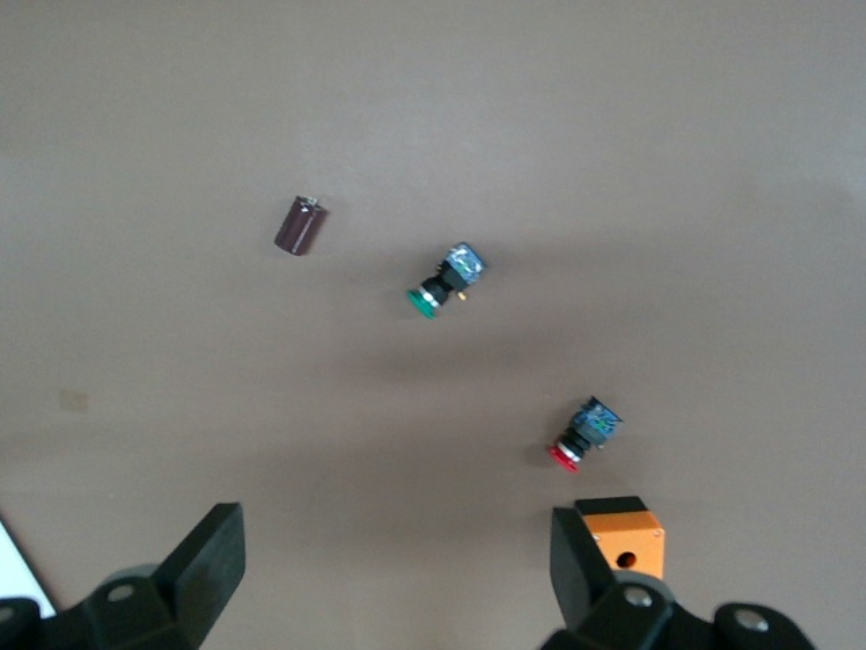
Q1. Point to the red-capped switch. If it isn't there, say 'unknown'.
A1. (x=583, y=435)

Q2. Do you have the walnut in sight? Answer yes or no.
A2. no

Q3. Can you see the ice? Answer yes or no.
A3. no

